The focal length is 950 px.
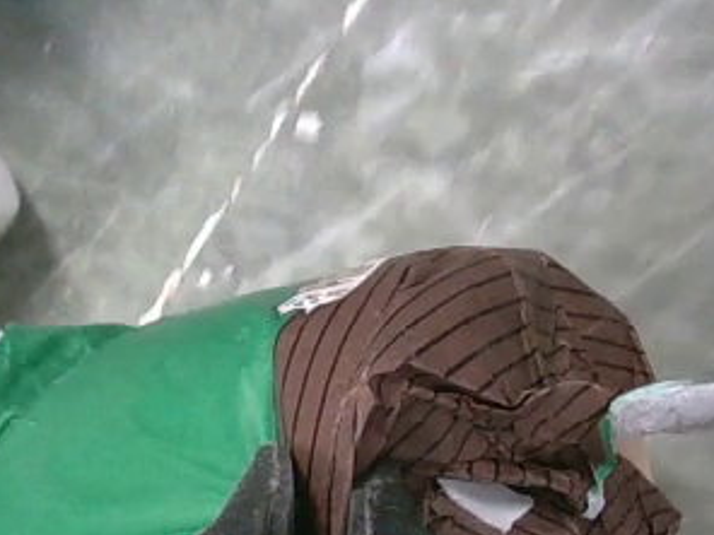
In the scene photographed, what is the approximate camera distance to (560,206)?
282mm

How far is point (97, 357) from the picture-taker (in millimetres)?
202

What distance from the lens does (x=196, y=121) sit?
323 millimetres

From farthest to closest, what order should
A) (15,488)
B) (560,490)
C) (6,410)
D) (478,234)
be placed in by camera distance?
(478,234) > (6,410) > (15,488) > (560,490)

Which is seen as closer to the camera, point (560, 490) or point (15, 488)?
point (560, 490)

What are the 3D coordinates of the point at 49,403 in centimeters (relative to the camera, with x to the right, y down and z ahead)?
(-6.4, 2.8, 19.6)

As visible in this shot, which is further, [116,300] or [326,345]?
[116,300]

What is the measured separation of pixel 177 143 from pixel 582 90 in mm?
133

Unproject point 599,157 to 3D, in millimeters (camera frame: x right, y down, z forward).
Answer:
(71, -32, 281)

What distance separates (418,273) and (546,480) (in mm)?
47

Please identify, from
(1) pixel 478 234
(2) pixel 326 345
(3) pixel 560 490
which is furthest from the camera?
(1) pixel 478 234

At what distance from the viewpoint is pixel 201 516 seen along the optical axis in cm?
15.5

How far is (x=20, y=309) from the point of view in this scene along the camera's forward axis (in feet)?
1.099

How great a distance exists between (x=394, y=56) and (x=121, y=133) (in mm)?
98

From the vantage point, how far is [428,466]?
137 mm

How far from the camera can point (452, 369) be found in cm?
14.6

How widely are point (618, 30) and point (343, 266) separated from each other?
0.108 metres

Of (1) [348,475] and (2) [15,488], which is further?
(2) [15,488]

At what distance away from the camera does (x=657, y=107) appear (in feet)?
0.910

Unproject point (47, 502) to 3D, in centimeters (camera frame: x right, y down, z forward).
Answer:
(-5.9, 4.5, 17.7)

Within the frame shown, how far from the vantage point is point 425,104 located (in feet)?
0.982

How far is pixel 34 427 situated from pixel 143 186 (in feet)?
0.482

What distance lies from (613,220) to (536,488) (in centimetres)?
15.5
